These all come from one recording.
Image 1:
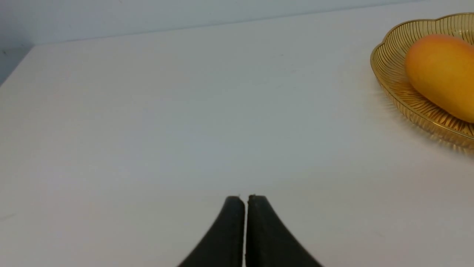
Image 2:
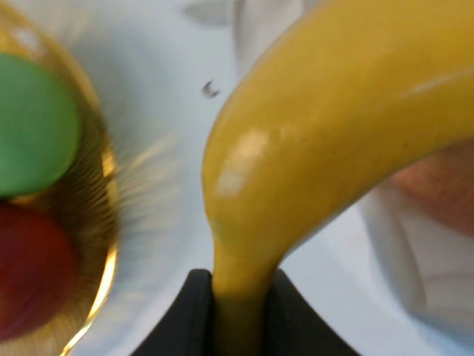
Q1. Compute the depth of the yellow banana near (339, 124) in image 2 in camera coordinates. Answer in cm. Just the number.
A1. 7.1

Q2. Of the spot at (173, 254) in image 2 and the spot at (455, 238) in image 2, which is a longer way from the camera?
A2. spot at (173, 254) in image 2

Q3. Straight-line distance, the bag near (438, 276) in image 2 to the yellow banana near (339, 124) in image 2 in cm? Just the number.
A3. 17.6

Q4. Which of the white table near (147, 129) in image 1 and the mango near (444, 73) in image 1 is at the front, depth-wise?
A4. mango

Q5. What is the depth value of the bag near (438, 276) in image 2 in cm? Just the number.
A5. 21.8

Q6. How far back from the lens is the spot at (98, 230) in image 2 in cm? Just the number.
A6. 25.9

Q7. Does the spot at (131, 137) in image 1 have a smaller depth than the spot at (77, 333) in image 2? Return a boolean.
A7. False

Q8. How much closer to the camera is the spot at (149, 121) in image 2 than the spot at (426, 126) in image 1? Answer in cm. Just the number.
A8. 4.3

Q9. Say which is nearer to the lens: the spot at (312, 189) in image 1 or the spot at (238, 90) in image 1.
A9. spot at (312, 189) in image 1

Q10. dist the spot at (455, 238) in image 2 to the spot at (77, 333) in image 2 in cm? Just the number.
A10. 21.4

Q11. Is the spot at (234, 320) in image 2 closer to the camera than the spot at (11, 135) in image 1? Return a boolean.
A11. True

